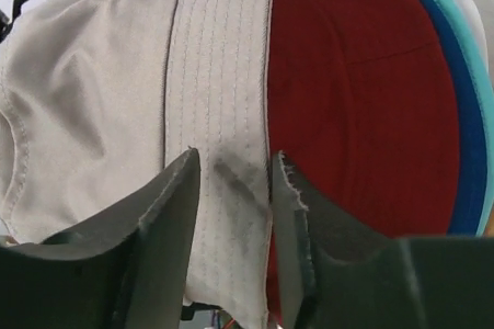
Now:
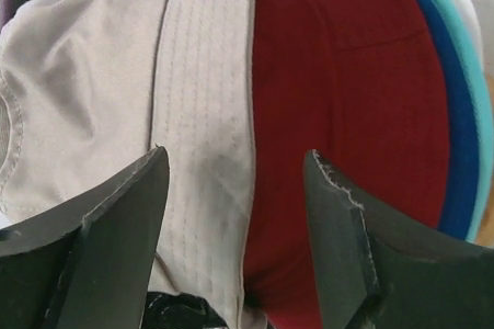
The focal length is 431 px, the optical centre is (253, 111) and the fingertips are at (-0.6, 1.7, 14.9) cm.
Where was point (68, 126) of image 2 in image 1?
[77, 146]
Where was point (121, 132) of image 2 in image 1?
[133, 153]
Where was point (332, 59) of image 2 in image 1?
[344, 74]
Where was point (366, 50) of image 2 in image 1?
[378, 63]
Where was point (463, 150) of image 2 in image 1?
[472, 163]
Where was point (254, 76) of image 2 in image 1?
[267, 93]
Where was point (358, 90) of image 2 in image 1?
[370, 106]
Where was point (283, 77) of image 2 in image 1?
[295, 93]
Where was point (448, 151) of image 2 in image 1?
[458, 164]
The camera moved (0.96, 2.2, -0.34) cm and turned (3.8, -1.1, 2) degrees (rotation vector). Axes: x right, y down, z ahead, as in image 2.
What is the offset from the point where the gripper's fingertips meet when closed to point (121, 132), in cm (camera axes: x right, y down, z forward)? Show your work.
Match in image 1: (133, 153)
Lens distortion: small
Corrected for the turn = (133, 153) rotated by (-3.8, 1.1, -2) degrees = (143, 186)
Parallax in y = 186 - 132 = 54 px
Pixels from centre = 186 - 111 = 75 px
Depth = (focal length * move down - pixels from centre * move ahead) / parallax = (431 * 2.2 - 75 * (-0.34)) / 54 = (948.2 - (-25.5)) / 54 = 973.7 / 54 = 18.0 cm
Right of the camera = (x - centre x) * depth / focal length = (121 - 253) * 18.0 / 431 = -5.5 cm
Down from the camera = (y - centre y) * depth / focal length = (132 - 111) * 18.0 / 431 = 0.9 cm
From the fingertips = (right, down, depth) - fingertips = (-5.5, 0.9, 18.0) - (-0.6, 1.7, 14.9) = (-4.9, -0.8, 3.1) cm
Between the fingers? no
